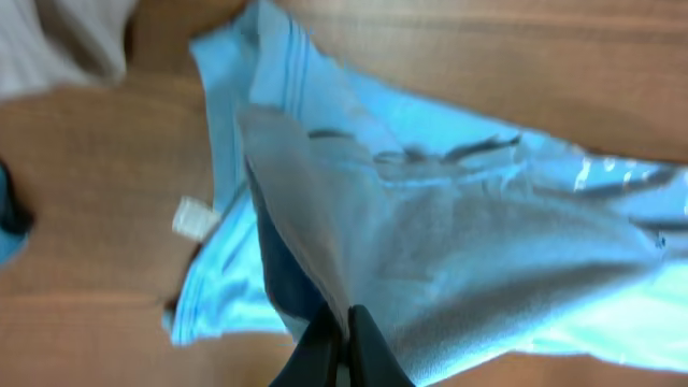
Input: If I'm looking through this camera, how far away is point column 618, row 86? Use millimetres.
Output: approximately 228 millimetres
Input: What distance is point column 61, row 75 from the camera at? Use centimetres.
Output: approximately 15.8 centimetres
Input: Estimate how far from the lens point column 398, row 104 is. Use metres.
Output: approximately 0.212 metres
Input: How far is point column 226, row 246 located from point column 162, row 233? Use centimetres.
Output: approximately 4.3 centimetres
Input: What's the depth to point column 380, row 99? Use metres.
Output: approximately 0.209 metres
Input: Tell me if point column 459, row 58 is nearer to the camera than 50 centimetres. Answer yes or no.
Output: yes
